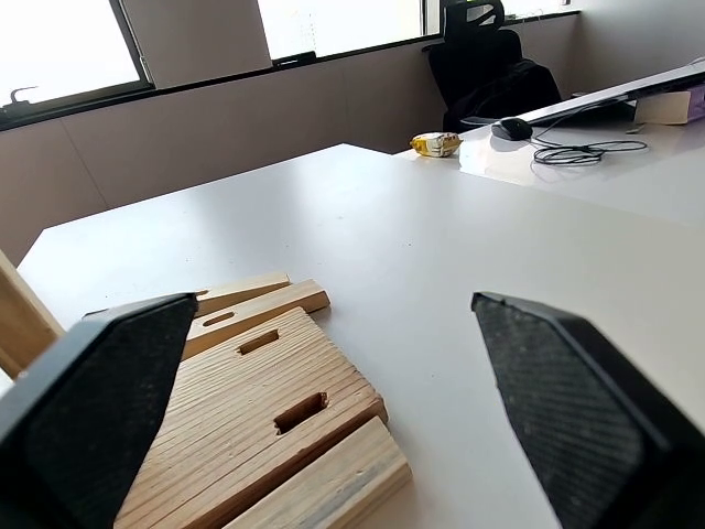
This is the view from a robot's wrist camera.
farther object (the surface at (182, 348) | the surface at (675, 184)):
surface at (675, 184)
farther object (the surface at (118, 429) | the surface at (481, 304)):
surface at (481, 304)
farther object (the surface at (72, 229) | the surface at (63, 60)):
surface at (63, 60)
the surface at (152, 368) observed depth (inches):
3
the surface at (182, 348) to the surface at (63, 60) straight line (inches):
63
